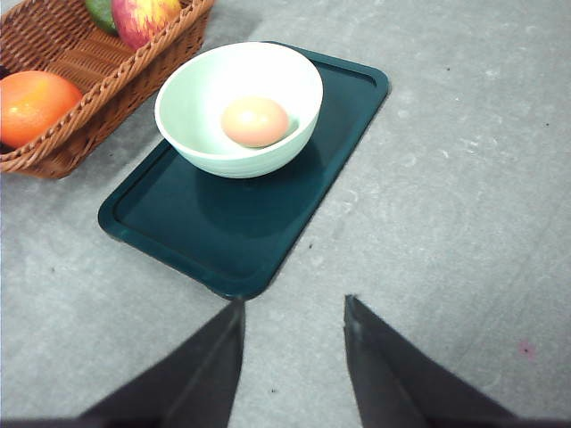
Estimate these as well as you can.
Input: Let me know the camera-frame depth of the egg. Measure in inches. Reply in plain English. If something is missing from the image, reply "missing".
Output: Seen from the camera, the egg lies at a depth of 13 inches.
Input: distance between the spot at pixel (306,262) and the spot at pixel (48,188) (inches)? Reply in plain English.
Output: From the spot at pixel (306,262) to the spot at pixel (48,188) it is 10 inches.
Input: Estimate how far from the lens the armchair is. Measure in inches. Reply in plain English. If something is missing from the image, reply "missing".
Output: missing
